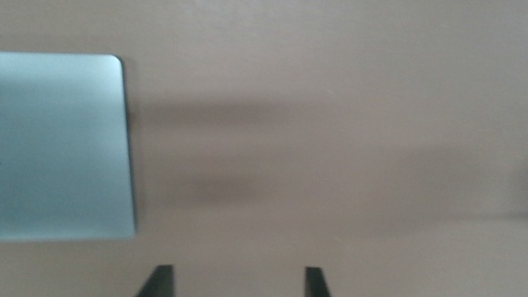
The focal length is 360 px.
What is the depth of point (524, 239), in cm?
49.4
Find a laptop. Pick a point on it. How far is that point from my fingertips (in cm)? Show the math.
Where the fingertips would meet: at (241, 284), depth: about 16.4 cm
Laptop: at (51, 173), depth: about 39.5 cm
Forward = object depth - fingertip depth = 39.5 - 16.4 = 23.1 cm
Right of the fingertips: about -22.8 cm
Down from the fingertips: about -3.8 cm
Straight-line distance = sqrt(forward^2 + right^2 + down^2) = sqrt(23.1^2 + (-22.8)^2 + (-3.8)^2) = 32.7 cm
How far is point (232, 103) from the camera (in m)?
0.400
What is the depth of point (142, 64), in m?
0.379
